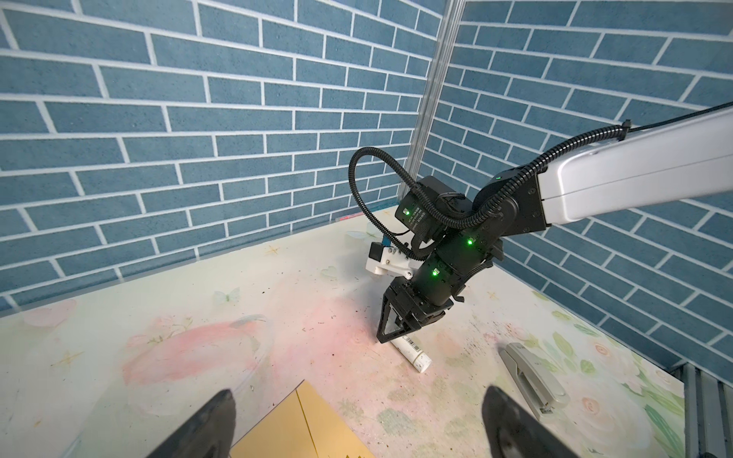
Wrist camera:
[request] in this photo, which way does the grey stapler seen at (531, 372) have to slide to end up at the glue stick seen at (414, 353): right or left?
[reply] left
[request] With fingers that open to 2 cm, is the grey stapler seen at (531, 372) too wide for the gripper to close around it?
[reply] yep
